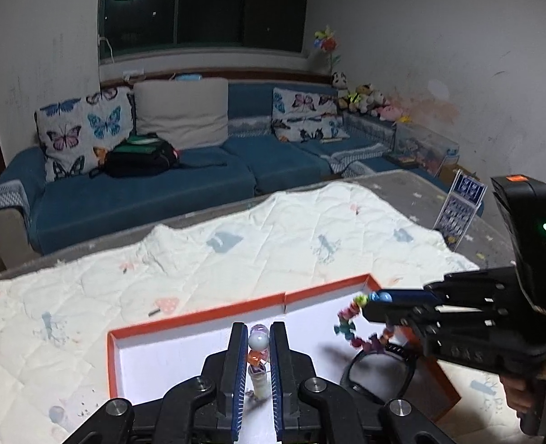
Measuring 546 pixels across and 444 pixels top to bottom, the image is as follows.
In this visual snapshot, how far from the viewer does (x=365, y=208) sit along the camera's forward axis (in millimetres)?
495

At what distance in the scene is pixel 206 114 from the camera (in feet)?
5.400

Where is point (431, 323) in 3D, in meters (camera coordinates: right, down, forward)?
(0.105, 0.063, 0.152)

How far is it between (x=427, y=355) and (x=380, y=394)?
0.420 feet

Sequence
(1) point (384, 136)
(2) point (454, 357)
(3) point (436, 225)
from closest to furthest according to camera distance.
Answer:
(2) point (454, 357), (3) point (436, 225), (1) point (384, 136)

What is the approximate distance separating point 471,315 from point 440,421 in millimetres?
156

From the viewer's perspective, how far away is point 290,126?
1930mm

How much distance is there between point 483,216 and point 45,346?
2204 mm

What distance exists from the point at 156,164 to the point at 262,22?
6.754 feet

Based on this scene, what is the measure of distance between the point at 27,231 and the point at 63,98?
981mm

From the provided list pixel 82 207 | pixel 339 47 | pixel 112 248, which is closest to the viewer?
pixel 112 248

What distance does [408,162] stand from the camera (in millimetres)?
1667

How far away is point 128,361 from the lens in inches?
8.41

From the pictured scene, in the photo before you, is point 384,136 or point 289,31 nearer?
point 384,136

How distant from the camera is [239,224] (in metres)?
0.418

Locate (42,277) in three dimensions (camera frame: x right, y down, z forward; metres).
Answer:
(-0.321, 0.066, 0.282)

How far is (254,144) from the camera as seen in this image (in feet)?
5.783

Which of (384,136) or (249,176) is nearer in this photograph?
(249,176)

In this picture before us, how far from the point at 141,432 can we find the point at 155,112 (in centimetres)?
173.6

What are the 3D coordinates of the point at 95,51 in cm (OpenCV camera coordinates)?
(-108.6, -113.3, 124.1)

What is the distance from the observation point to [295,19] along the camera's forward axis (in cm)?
241.9

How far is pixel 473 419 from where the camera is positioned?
180 millimetres

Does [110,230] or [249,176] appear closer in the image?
[110,230]
